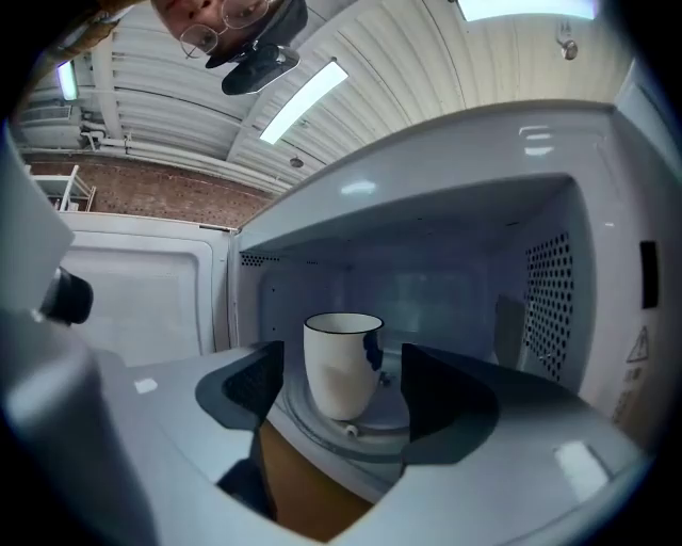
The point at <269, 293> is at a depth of 234 mm.
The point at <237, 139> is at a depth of 1547 mm.
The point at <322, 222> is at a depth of 104 mm.
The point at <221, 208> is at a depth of 2143 mm.
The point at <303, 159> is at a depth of 2385 mm.
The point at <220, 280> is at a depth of 186 mm.
